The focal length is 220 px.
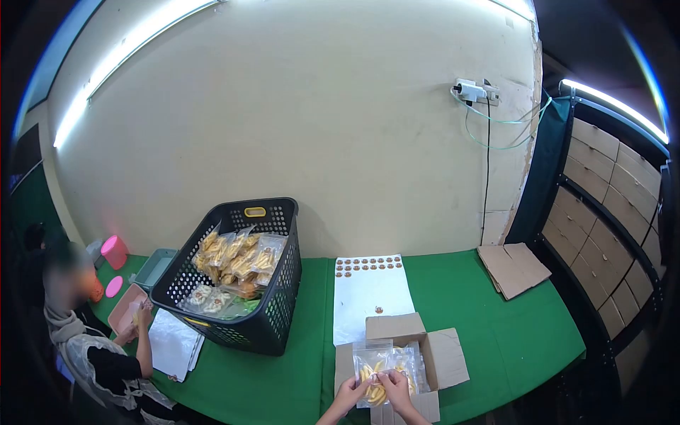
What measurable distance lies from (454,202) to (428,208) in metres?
0.125

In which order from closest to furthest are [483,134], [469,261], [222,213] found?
[483,134] → [222,213] → [469,261]

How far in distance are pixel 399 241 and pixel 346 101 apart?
2.172ft

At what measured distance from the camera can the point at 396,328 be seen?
61.6 cm

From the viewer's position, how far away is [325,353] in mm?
632

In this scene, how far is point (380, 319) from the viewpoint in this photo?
0.672 metres

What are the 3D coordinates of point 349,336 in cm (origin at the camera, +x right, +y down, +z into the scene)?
(1.9, 43.0, 69.0)

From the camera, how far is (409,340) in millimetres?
619

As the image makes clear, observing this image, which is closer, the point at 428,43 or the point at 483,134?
the point at 428,43

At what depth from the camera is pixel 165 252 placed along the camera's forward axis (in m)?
1.068

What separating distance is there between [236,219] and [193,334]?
1.856 feet

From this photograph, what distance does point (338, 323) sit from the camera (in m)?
0.747

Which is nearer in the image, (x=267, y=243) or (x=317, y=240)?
(x=267, y=243)

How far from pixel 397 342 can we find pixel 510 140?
93.5 centimetres

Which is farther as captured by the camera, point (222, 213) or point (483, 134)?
point (222, 213)

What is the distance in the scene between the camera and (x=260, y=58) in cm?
59.4

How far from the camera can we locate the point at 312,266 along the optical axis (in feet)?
3.250

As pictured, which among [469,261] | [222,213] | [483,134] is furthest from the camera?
[469,261]

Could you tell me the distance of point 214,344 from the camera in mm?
615

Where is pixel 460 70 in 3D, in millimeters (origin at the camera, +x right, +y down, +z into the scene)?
(412, -513, 557)

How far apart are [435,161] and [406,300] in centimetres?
56.5

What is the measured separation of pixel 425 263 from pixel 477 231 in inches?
12.71

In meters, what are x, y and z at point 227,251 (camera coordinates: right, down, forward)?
(-0.438, 0.134, 0.725)
